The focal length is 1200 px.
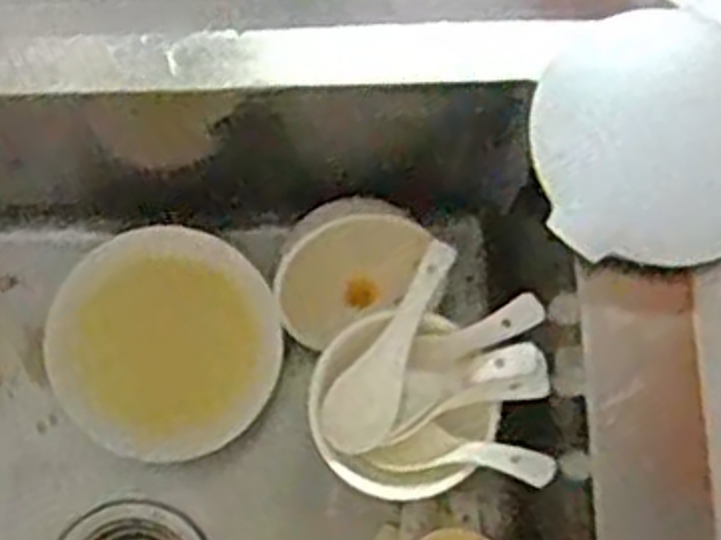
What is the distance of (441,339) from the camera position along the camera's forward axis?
70.3 cm

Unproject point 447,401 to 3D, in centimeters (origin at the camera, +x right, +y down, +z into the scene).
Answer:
(5.0, 7.6, 69.7)

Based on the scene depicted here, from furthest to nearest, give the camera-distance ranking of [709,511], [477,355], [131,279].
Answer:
[131,279] → [477,355] → [709,511]

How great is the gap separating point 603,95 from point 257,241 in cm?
28.6

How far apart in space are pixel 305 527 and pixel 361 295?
0.159 metres

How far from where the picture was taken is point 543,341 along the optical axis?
2.192 ft

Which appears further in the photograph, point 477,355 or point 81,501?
point 81,501

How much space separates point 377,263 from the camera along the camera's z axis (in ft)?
2.603

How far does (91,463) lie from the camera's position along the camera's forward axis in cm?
79.0

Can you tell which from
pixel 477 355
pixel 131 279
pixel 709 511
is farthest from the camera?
pixel 131 279

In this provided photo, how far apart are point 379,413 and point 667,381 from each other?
7.92 inches

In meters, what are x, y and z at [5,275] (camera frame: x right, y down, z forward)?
(-0.242, 0.003, 0.806)

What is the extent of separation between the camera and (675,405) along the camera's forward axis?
56.3cm

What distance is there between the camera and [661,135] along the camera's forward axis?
1.895 ft

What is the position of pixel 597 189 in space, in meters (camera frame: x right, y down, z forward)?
(0.112, -0.038, 0.572)

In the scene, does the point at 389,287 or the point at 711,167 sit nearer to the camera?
the point at 711,167

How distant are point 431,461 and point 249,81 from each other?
0.250m

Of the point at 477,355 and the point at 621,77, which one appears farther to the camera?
the point at 477,355

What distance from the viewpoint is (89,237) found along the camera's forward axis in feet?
2.614

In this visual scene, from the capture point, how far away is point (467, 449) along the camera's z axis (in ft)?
2.279

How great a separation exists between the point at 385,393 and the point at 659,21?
0.264 m

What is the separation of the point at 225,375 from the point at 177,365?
0.032 m

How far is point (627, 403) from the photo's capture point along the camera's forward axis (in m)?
0.563
